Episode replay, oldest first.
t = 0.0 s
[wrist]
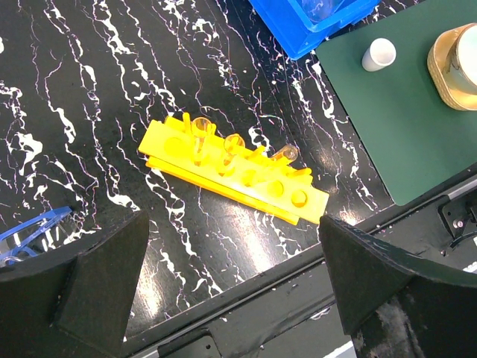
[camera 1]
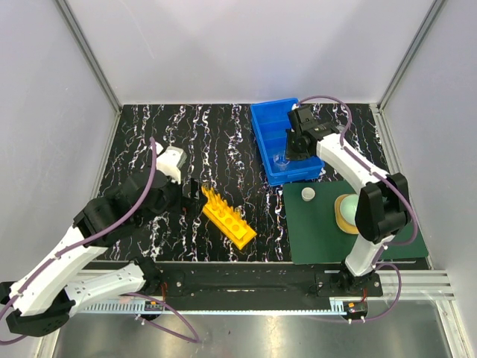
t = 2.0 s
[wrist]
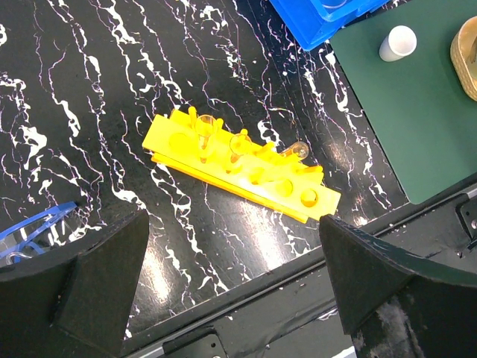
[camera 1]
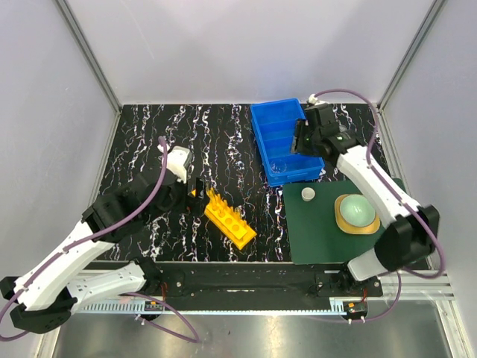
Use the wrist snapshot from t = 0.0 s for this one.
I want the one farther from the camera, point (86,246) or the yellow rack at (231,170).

The yellow rack at (231,170).

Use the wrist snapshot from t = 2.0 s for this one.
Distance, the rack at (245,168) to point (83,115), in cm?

Roughly 24.2 cm.

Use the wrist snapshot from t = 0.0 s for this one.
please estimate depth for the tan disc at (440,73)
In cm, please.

Roughly 47.4 cm.

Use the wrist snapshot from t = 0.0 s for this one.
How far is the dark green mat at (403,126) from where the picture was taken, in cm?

Roughly 48.7 cm.

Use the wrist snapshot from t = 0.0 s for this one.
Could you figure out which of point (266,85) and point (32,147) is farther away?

Point (266,85).

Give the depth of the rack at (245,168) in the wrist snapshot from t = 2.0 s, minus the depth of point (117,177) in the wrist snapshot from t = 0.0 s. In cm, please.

-7.7 cm.

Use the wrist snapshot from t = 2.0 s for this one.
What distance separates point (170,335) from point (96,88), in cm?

Roughly 35.1 cm.

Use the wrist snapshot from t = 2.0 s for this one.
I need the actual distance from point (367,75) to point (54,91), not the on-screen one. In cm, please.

Roughly 45.8 cm.

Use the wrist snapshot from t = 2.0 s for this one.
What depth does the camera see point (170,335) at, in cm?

Roughly 38.8 cm.

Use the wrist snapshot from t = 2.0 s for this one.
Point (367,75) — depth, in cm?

Roughly 45.4 cm.

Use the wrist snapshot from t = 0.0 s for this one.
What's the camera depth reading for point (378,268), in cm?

Roughly 9.0 cm.

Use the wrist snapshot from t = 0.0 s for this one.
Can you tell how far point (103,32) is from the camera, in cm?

Roughly 42.5 cm.

